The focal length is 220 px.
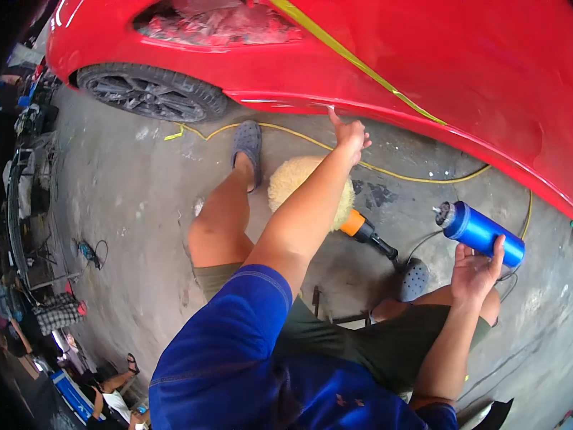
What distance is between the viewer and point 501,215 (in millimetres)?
569

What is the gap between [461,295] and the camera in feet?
0.890

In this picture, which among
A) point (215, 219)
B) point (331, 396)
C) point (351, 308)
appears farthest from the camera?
point (351, 308)

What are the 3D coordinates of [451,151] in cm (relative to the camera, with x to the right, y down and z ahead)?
(60.8, -24.6, 62.9)

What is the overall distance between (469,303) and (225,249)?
1.460 feet

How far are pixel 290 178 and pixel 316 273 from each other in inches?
15.81

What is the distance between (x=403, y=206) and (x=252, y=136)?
60.9cm

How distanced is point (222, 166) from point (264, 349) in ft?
2.760

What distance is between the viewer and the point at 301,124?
818mm

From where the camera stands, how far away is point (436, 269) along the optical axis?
2.232 feet

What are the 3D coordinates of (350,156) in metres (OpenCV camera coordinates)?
(0.129, -0.120, 0.431)

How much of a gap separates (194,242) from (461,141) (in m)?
0.817

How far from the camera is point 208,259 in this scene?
398 millimetres

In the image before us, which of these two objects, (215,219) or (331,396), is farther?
(215,219)

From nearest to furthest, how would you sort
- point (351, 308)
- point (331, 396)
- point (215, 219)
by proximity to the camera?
1. point (331, 396)
2. point (215, 219)
3. point (351, 308)

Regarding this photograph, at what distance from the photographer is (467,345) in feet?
0.799

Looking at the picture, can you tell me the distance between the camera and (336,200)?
405 millimetres

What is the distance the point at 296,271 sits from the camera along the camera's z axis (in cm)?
32.8

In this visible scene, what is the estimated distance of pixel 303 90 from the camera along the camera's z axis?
20.03 inches

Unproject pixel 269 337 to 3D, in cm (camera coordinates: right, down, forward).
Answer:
(-2.1, 13.4, 21.7)

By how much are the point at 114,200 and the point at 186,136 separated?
27.23 inches
